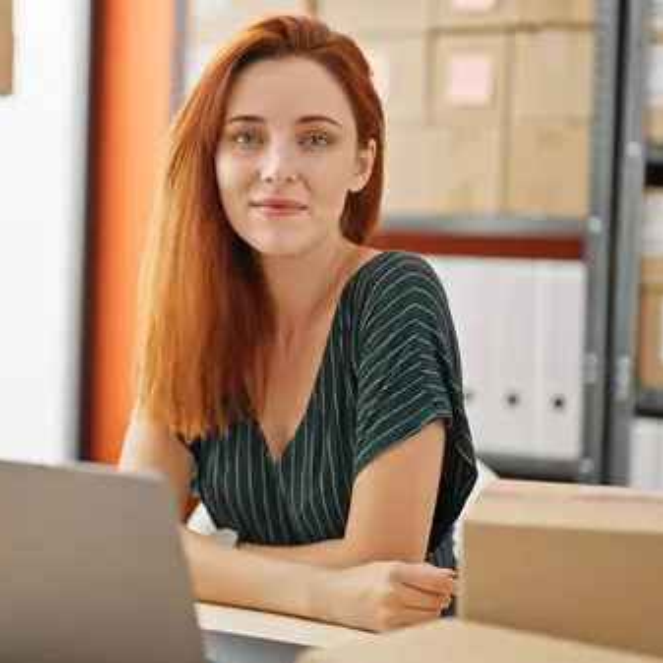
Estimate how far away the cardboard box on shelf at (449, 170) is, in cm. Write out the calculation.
Endpoints: (386, 169), (501, 169)
Actual size ~ 26.1 cm
Size in the image = 501 - 386 = 115 px
Focal length ~ 1460 px
Distance from the camera = focal length * actual size / size in the image = 1460 * 26.1 / 115 = 331.4 cm
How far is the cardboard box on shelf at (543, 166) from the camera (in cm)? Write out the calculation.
Endpoints: (550, 116), (550, 214)
Actual size ~ 21.7 cm
Size in the image = 214 - 116 = 98 px
Distance from the camera = focal length * actual size / size in the image = 1460 * 21.7 / 98 = 323.3 cm
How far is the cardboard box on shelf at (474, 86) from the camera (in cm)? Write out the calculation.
Endpoints: (477, 35), (477, 124)
Actual size ~ 19.9 cm
Size in the image = 124 - 35 = 89 px
Distance from the camera = focal length * actual size / size in the image = 1460 * 19.9 / 89 = 326.4 cm
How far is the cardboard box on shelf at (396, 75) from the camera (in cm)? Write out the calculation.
Endpoints: (392, 39), (392, 121)
Actual size ~ 18.9 cm
Size in the image = 121 - 39 = 82 px
Distance from the camera = focal length * actual size / size in the image = 1460 * 18.9 / 82 = 336.5 cm
